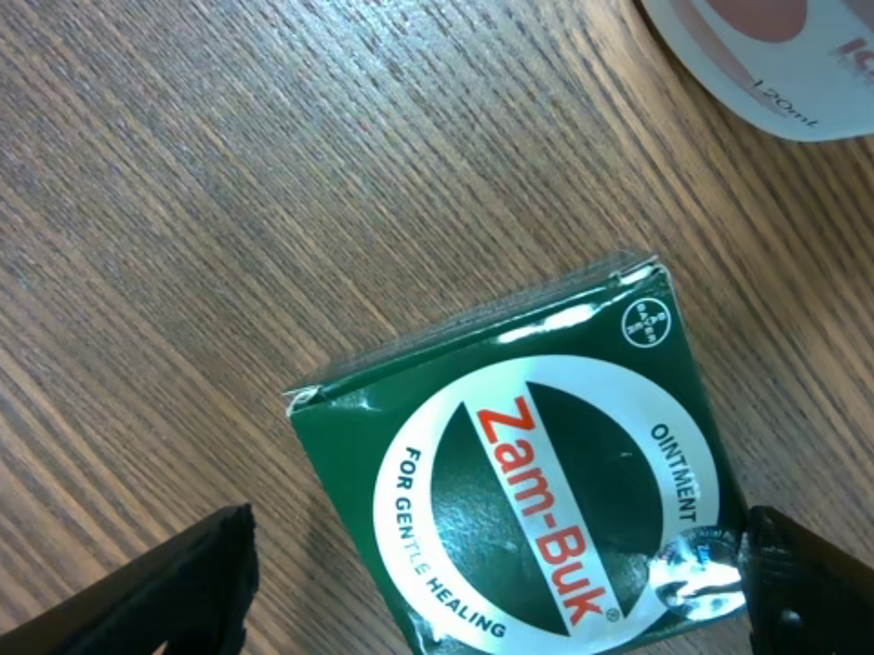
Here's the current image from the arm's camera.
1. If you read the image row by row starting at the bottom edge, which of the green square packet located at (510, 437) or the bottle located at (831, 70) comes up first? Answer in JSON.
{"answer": "the green square packet"}
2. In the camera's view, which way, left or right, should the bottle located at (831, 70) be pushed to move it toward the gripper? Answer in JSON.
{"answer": "left"}
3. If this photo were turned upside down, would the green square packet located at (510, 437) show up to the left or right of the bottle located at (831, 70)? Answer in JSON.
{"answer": "right"}
